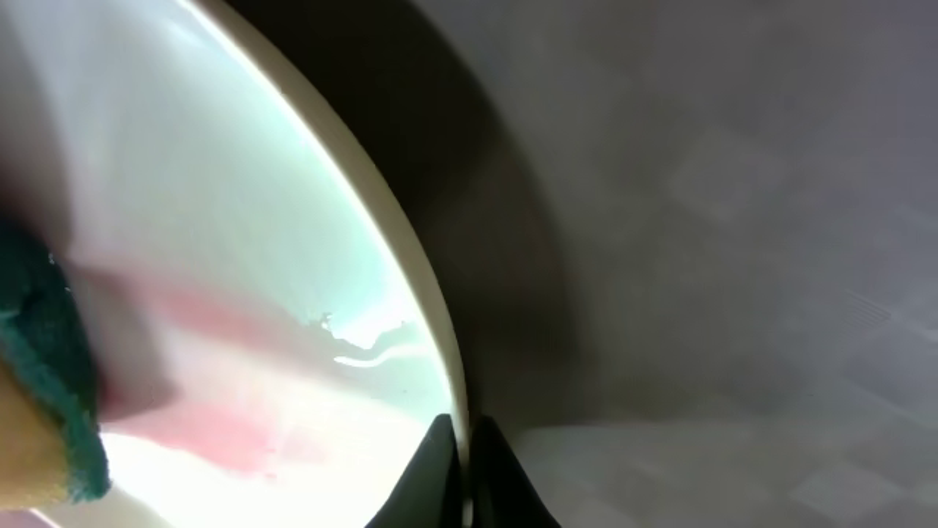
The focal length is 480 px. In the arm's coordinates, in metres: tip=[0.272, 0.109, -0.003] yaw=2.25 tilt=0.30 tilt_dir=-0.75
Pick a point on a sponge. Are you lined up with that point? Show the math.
Sponge: pixel (53, 461)
Where the gripper would land: (476, 404)
Gap right in the image ≈ -0.110 m
Gap up in the image ≈ -0.029 m
Image right, in the arm's axes = (cos(yaw), sin(yaw)) = (cos(2.25), sin(2.25)) = (-0.628, 0.778)
Image up, in the arm's axes = (-sin(yaw), cos(yaw)) = (-0.778, -0.628)
Move = gap right × image right + gap up × image up = -0.110 × (-0.628, 0.778) + (-0.029) × (-0.778, -0.628) = (0.092, -0.067) m
Goal = tip + move = (0.272, 0.109) + (0.092, -0.067) = (0.364, 0.042) m
Distance to move = √(0.092² + (-0.067)²) = 0.114 m
Lined up (within 0.02 m)? 0.114 ≥ 0.02, so no
